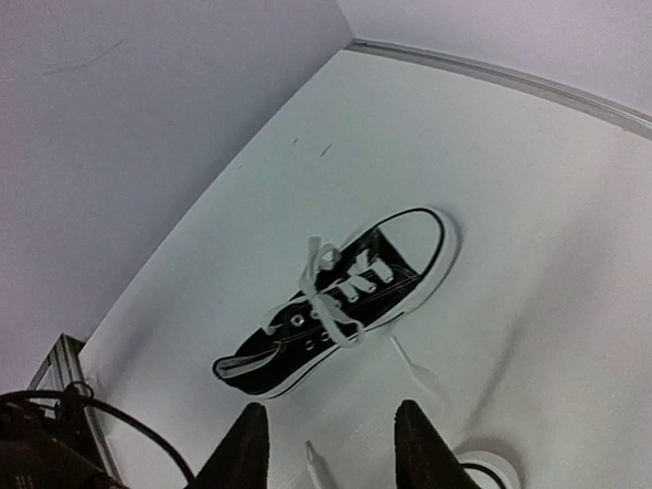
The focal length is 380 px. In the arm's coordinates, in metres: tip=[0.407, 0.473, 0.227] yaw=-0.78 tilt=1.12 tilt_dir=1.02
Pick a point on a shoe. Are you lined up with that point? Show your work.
Shoe: at (359, 285)
Where the gripper would land if lowered vertically: (453, 434)
Gap right in the picture ~ -0.057 m
Gap up in the picture ~ 0.125 m
Picture right, in the arm's axes = (cos(yaw), sin(yaw)) = (cos(-0.78), sin(-0.78)) = (0.711, -0.703)
Picture up, in the arm's axes = (-sin(yaw), cos(yaw)) = (0.703, 0.711)
Move = gap right * picture right + gap up * picture up = -0.057 * (0.711, -0.703) + 0.125 * (0.703, 0.711) = (0.047, 0.129) m
Goal = tip + move = (0.407, 0.473) + (0.047, 0.129) = (0.454, 0.602) m
Length of the move = sqrt(0.047**2 + 0.129**2) = 0.137 m
Lined up (within 0.02 m)? 0.137 >= 0.02, so no
